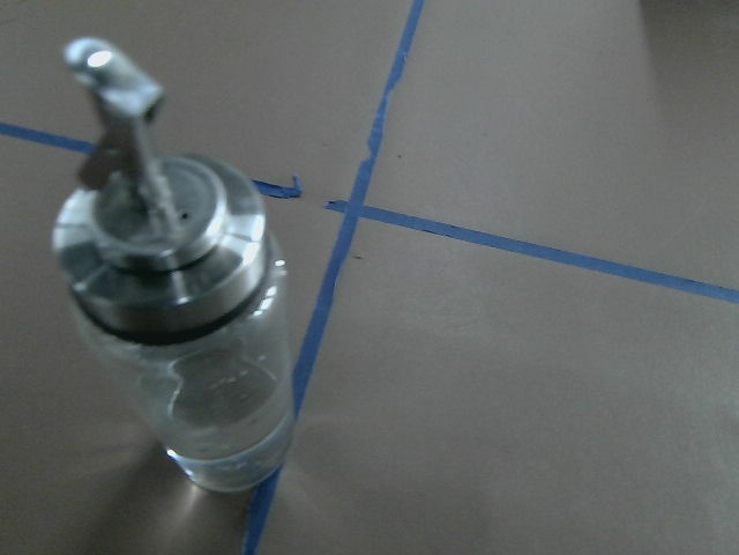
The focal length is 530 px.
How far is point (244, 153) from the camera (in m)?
0.374
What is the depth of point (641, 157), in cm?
41.5
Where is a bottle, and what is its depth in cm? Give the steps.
Location: (168, 251)
Endpoints: (72, 298), (265, 223)
Apparent size = sqrt((265 - 72)**2 + (298 - 223)**2) = 207 px
Physical size ~ 5.0 cm
Distance from the camera = focal length * physical size / apparent size = 530 * 5.0 / 207 = 12.8 cm
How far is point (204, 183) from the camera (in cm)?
13.7
